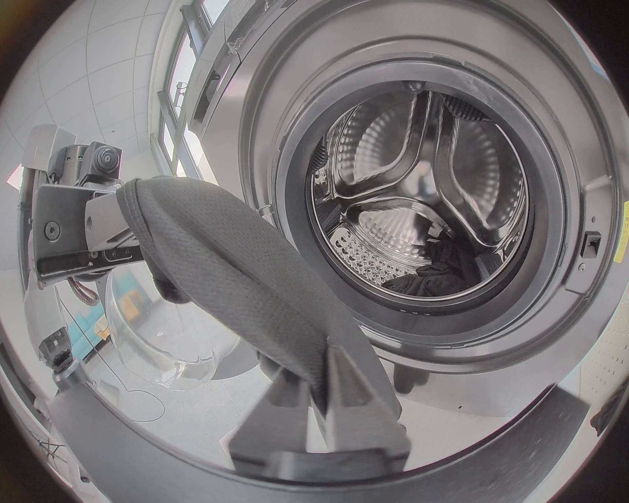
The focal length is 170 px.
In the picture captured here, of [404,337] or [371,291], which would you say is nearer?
[404,337]

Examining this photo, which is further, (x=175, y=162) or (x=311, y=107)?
(x=175, y=162)

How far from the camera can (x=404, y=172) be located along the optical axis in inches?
13.37

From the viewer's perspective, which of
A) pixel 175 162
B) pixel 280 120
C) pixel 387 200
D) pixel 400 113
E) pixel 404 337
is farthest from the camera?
pixel 175 162

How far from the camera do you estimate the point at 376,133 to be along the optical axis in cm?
34.5

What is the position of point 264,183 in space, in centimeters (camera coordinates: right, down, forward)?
(-7.0, -9.7, 22.8)

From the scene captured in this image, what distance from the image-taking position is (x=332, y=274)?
29.9 centimetres

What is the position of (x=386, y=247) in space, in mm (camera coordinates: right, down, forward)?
(223, -12, 504)

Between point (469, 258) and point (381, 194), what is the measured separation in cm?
26.8

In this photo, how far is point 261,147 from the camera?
0.190m

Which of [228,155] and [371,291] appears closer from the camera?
[228,155]

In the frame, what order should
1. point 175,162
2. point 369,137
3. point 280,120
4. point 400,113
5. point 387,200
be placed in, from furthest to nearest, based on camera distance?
point 175,162 > point 387,200 > point 369,137 > point 400,113 > point 280,120

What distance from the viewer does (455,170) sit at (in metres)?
0.272

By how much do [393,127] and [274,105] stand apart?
0.306 metres

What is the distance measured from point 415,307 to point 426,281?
0.418 feet

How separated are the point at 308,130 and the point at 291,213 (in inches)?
4.56

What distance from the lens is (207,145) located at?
0.250 metres

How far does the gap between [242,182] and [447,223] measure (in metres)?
0.450

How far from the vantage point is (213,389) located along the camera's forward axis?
54.5 centimetres

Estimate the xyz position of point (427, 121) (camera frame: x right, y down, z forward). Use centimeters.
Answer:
(23.4, -27.0, 25.8)

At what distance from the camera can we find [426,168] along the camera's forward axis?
0.991 feet

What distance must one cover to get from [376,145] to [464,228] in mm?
295

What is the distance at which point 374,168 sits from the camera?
39.4 centimetres
